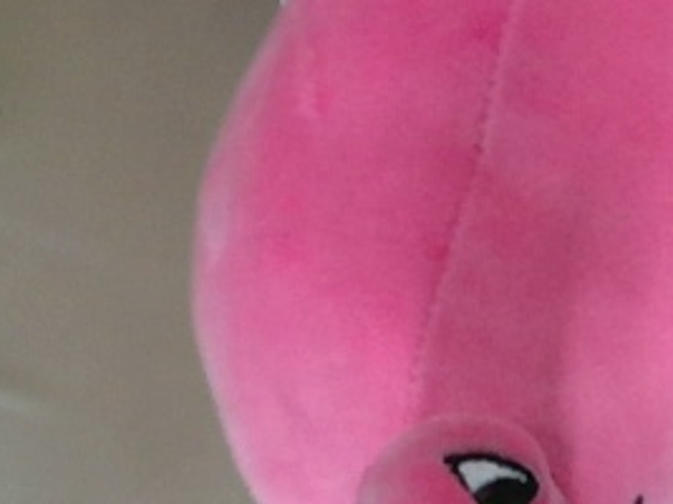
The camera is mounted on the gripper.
greater camera distance (the spot at [238, 132], the spot at [149, 338]): spot at [149, 338]
lens-to-spot at [618, 386] distance (mm): 159
camera-to-spot at [318, 8] distance (mm): 187
camera depth of the spot at [591, 49] (mm): 167
